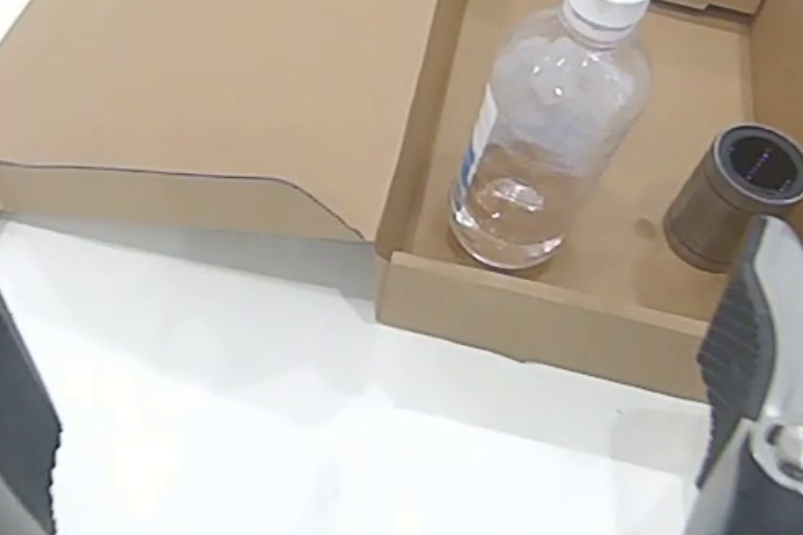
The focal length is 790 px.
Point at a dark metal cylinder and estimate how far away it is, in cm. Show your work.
Pixel: (754, 167)
Edge pixels: (674, 248), (792, 140)
Size in the image = √((792 − 674)² + (248 − 140)²) = 160 px
True size ≈ 8.1 cm
Distance = focal length × true size / size in the image = 790 × 8.1 / 160 = 40.0 cm
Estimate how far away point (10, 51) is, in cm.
48.5
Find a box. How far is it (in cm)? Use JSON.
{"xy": [260, 41], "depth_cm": 45.2}
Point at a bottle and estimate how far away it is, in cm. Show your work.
Pixel: (566, 95)
Edge pixels: (492, 69), (616, 145)
Size in the image = √((616 − 492)² + (145 − 69)²) = 145 px
True size ≈ 6.1 cm
Distance = focal length × true size / size in the image = 790 × 6.1 / 145 = 33.2 cm
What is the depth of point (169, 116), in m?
0.427
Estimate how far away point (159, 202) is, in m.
0.355
